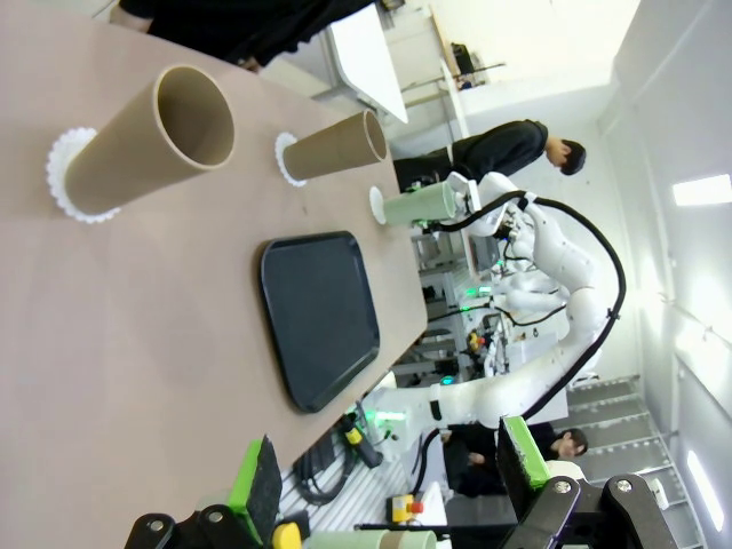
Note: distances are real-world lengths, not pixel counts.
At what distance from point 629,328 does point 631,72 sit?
9.243 feet

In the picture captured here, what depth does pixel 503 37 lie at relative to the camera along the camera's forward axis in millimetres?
4216

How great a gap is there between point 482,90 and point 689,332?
118.58 inches

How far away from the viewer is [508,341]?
2.775 m

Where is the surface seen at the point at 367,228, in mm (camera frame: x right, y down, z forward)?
(7, -118, 937)

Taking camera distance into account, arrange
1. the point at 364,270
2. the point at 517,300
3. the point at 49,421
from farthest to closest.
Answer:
the point at 517,300, the point at 364,270, the point at 49,421

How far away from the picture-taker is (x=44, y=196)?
0.930ft

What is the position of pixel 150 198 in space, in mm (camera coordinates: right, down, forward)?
(-230, -88, 403)

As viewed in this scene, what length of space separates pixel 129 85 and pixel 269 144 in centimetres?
27.2

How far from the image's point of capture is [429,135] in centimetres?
395.2

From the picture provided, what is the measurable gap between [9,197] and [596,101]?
4.704m

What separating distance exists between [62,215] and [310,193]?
0.471 meters

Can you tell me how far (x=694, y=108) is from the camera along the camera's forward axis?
7.124ft

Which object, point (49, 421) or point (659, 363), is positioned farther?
point (659, 363)

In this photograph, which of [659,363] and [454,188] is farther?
[659,363]

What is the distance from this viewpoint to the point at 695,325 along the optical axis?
2739mm

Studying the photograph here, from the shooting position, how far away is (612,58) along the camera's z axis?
10.565ft

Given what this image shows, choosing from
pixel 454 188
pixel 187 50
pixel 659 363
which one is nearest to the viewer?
pixel 187 50

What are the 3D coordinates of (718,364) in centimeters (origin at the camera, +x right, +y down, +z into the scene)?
(277.3, 65.6, 236.9)

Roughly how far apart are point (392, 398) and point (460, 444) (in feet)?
5.457

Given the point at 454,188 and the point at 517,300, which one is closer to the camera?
the point at 454,188

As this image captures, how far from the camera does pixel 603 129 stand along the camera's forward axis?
162.20 inches

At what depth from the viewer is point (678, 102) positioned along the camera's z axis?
7.778 feet
